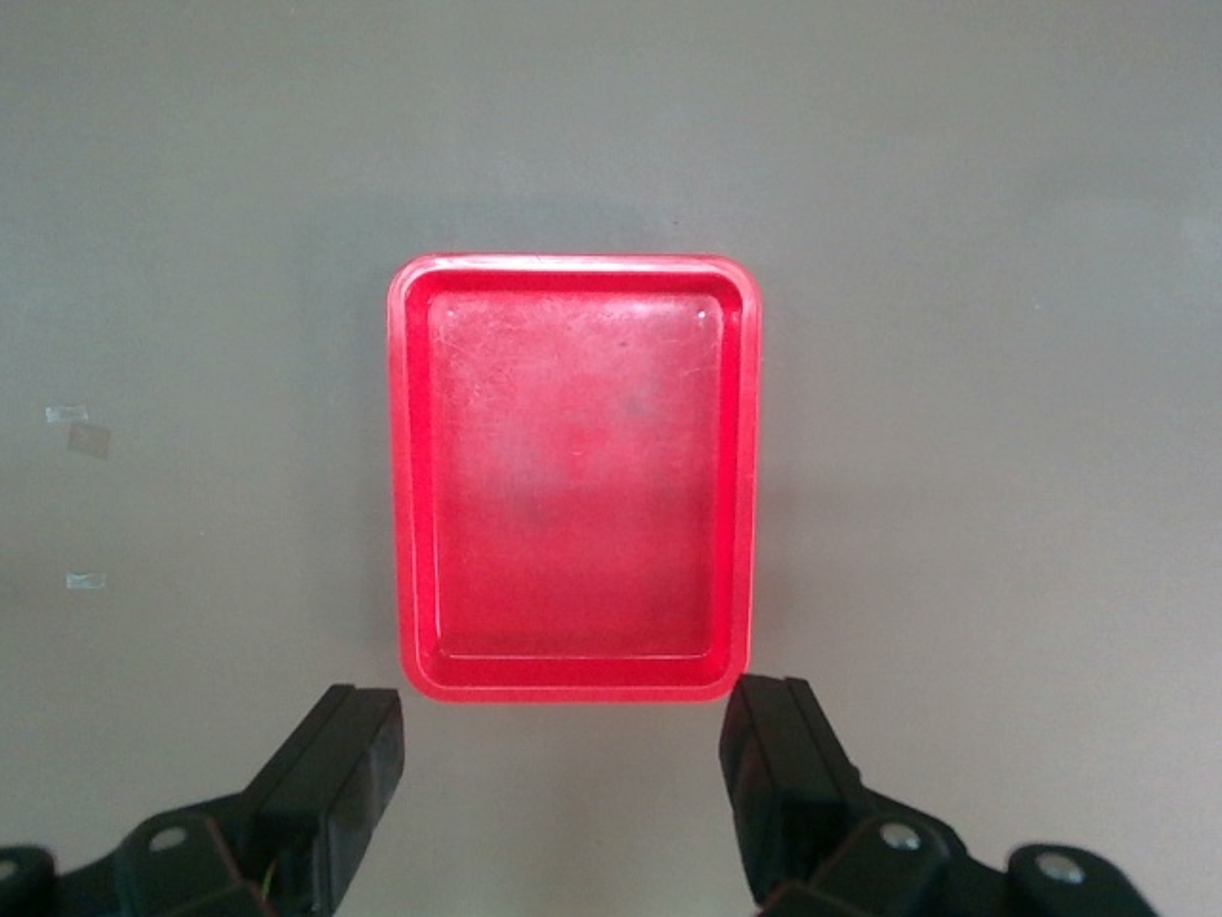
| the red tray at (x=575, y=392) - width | 265 mm |
